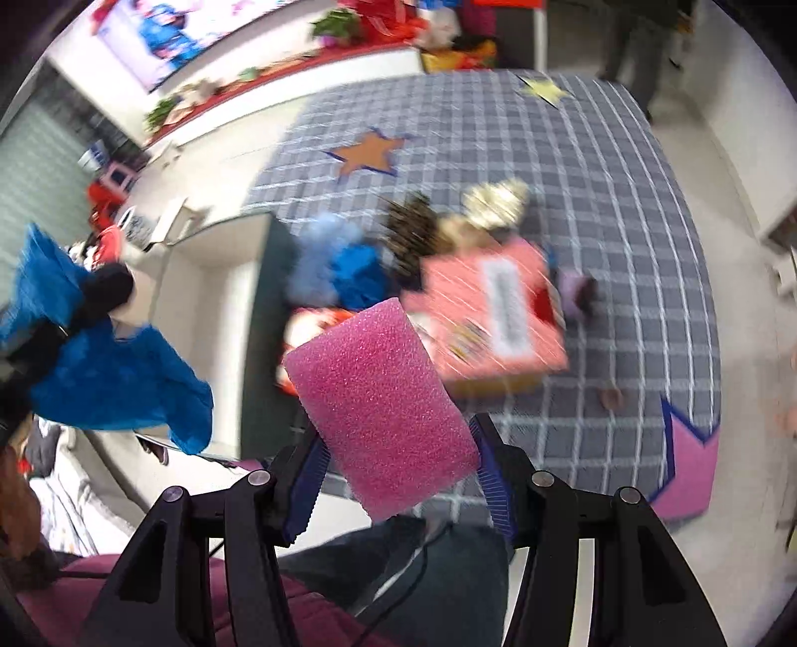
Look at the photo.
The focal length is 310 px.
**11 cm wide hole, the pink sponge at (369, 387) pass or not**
yes

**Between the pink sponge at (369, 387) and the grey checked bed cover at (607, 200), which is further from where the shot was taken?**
grey checked bed cover

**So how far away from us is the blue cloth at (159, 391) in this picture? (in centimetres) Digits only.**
11.0

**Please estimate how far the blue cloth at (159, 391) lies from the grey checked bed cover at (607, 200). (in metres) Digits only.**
0.500

